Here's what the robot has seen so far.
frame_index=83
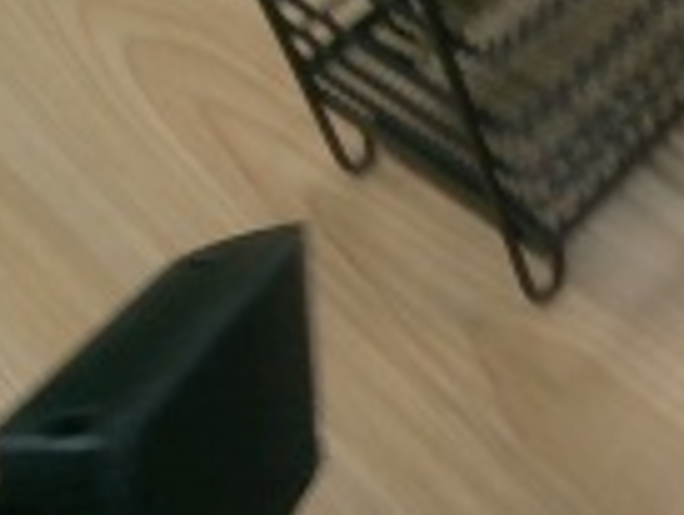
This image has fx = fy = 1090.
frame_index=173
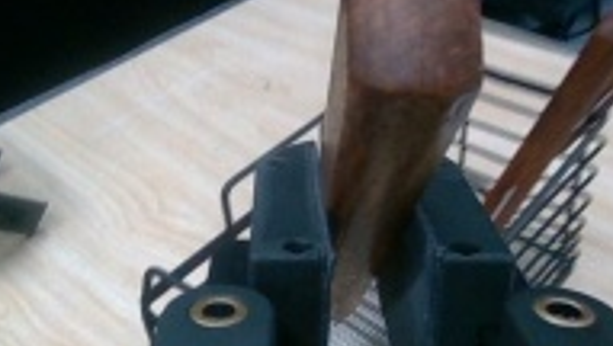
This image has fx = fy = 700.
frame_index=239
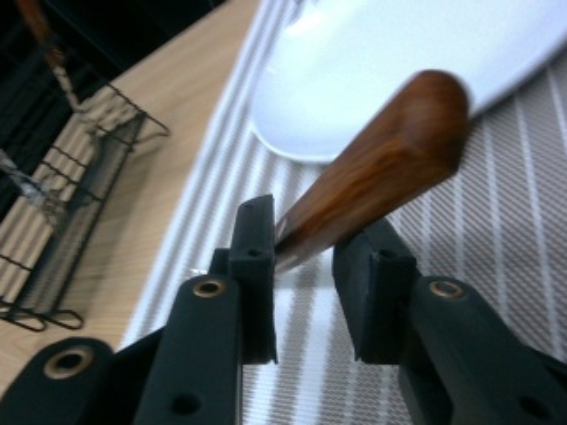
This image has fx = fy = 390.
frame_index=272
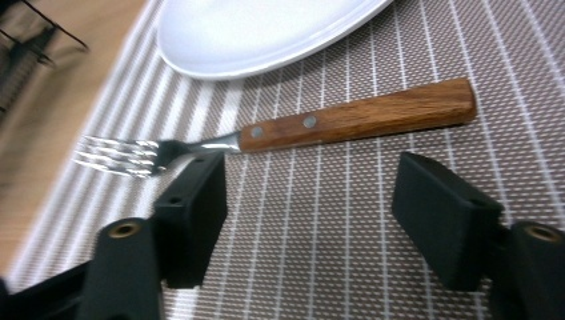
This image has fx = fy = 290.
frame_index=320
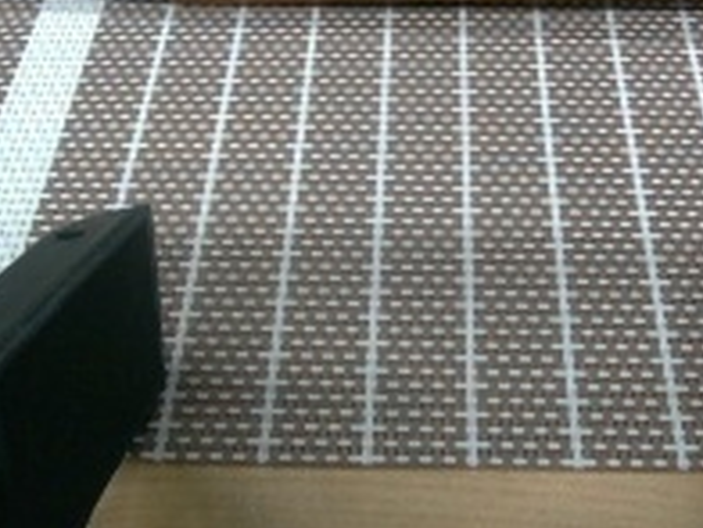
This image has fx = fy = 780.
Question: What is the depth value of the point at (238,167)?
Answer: 11.9 centimeters

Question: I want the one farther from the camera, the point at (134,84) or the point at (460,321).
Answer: the point at (134,84)

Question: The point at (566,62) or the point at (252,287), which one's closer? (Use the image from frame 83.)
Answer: the point at (252,287)

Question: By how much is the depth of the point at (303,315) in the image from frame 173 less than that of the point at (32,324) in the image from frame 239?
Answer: 25.3 centimeters

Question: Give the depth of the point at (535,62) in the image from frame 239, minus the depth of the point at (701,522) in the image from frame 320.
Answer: 6.3 centimeters

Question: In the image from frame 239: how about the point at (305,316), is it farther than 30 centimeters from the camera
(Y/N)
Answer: N

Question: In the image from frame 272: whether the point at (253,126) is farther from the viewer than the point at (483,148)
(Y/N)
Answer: Y

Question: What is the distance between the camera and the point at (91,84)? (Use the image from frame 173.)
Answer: 61.9 centimeters

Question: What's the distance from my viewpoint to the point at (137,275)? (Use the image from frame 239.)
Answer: 27.6 centimeters

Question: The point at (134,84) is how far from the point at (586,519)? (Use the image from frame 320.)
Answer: 9.4 centimeters

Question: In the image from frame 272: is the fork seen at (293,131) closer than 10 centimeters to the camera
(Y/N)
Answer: N

